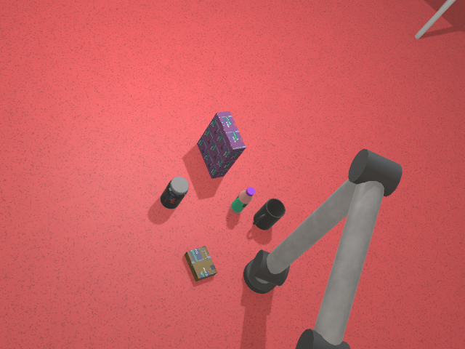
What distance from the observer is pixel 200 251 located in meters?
1.93

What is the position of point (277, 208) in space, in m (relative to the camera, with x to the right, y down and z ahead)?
(0.161, 0.122, 2.088)

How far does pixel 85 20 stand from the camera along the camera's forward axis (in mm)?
2258

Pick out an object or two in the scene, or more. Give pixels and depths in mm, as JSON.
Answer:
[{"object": "mug", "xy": [265, 217], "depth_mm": 2040}, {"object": "jar", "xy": [174, 193], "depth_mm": 1903}]

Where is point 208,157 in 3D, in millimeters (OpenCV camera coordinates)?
(-86, -62, 2113)

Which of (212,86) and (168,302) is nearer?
(168,302)

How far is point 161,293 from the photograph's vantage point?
1.83 metres

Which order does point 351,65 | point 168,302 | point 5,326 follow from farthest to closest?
point 351,65, point 168,302, point 5,326

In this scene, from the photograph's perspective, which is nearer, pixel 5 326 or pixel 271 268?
pixel 5 326

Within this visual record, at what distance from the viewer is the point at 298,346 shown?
1.38 metres

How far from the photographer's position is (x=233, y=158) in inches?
80.07

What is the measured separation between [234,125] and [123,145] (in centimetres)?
39.9

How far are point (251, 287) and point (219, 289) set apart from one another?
114 mm

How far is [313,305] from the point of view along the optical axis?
6.657 feet

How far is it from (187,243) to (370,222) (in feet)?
2.43

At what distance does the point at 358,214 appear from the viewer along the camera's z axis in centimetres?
141.5

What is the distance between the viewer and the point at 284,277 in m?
1.89

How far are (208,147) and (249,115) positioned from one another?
322mm
